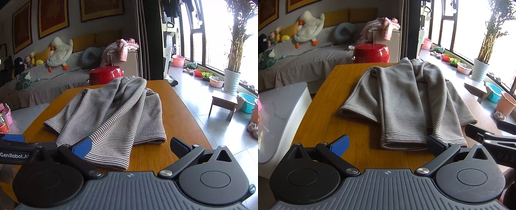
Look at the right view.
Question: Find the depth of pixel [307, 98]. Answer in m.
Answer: 0.618 meters

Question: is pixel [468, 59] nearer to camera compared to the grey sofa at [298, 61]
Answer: no

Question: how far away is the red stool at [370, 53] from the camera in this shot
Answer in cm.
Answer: 67.5 centimeters

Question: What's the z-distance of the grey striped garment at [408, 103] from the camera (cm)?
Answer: 28.6 centimeters

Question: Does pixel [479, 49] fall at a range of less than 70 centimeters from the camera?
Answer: no

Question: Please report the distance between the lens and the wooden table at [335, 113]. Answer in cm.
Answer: 26.8 centimeters

